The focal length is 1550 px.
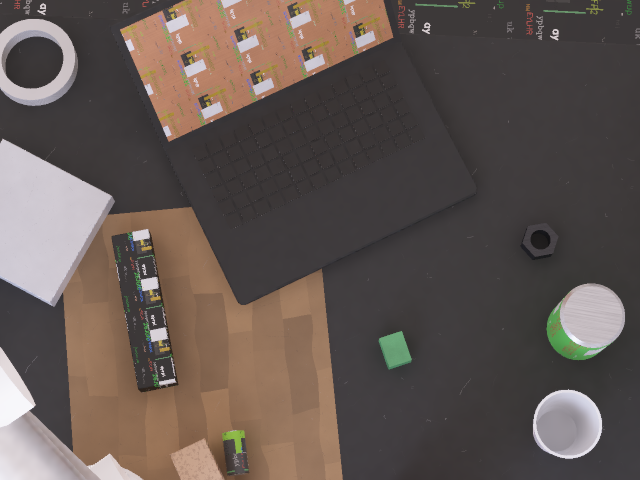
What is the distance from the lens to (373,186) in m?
1.881

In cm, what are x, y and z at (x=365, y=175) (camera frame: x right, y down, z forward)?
(5.5, -7.8, 188.4)

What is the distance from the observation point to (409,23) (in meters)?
2.602

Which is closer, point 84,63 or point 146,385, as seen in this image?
point 146,385

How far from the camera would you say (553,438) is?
5.991ft

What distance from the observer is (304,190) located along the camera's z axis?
1879 millimetres

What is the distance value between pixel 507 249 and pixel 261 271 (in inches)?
11.77

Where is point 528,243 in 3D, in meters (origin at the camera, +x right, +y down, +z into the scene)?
(0.250, 0.004, 1.859)

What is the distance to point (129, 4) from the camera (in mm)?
2607

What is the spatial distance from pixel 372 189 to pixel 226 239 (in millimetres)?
187

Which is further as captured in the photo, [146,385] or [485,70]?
[485,70]

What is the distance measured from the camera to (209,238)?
6.124ft

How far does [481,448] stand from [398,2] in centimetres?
101.6

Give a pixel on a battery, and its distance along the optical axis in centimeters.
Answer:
[235,453], 179.8 centimeters

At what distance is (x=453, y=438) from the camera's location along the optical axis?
6.003 ft

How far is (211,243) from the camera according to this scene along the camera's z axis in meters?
1.865

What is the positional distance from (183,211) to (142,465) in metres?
0.309

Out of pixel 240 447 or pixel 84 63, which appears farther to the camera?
pixel 84 63
